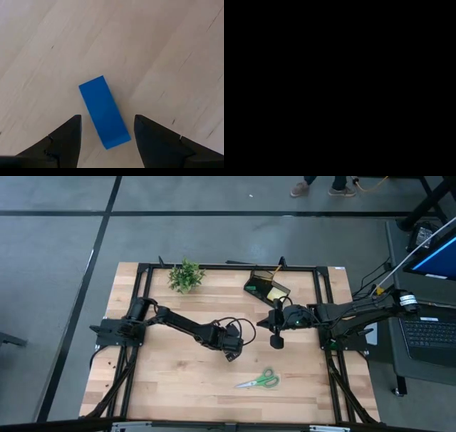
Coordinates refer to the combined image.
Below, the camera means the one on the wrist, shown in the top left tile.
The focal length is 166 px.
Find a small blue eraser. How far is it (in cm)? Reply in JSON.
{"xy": [104, 112], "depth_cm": 11.4}
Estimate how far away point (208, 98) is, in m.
0.11
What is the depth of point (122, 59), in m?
0.12
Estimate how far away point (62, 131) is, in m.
0.08
